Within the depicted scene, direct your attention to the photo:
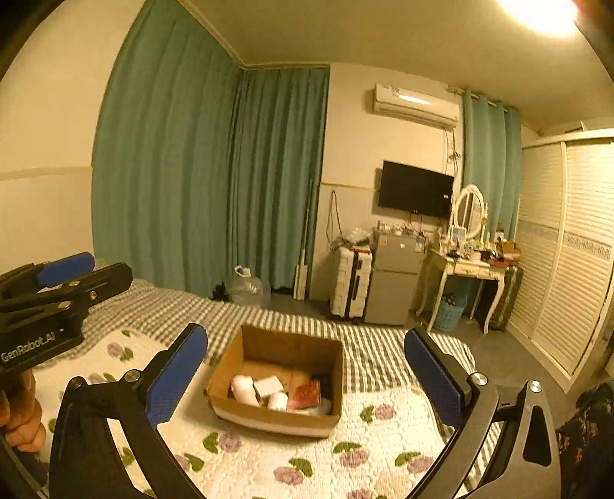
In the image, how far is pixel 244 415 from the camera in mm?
310

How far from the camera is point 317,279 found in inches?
92.59

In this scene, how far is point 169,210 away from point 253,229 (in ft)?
3.414

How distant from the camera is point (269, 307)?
2.173 meters

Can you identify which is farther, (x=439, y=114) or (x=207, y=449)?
(x=439, y=114)

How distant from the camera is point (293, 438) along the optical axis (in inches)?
13.03

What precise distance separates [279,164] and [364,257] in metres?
1.204

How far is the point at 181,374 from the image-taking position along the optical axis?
0.076 metres

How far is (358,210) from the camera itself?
83.49 inches

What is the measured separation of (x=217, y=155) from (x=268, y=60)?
48.17 inches

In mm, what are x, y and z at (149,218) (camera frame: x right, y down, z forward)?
(-968, -239, 1213)

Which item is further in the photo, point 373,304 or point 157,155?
point 373,304

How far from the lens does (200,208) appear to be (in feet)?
5.812

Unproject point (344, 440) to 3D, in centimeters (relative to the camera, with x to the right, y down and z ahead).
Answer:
(6.8, 32.8, 32.5)

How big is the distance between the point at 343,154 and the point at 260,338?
1.976m

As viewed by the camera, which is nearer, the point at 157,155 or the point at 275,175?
the point at 157,155

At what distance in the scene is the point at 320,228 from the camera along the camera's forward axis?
222.7 centimetres

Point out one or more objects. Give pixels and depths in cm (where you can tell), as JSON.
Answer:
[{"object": "suitcase", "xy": [351, 284], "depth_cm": 185.5}, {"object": "small fridge", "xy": [395, 280], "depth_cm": 183.5}, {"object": "dressing table", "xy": [467, 268], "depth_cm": 162.8}, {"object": "red booklet", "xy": [304, 395], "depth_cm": 39.1}, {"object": "small white box", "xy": [268, 386], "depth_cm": 41.6}, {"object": "wardrobe", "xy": [567, 250]}]
